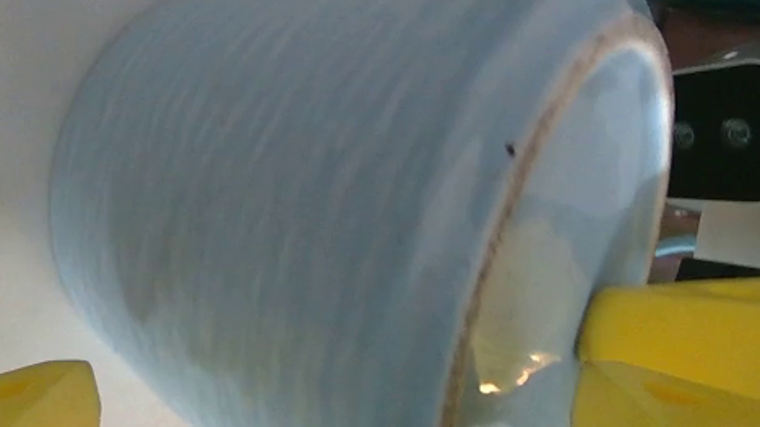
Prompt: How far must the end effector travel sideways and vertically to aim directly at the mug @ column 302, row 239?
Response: Left by 0.4 cm / up by 2.9 cm.

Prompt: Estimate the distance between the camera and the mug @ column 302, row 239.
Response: Approximately 7.8 cm.

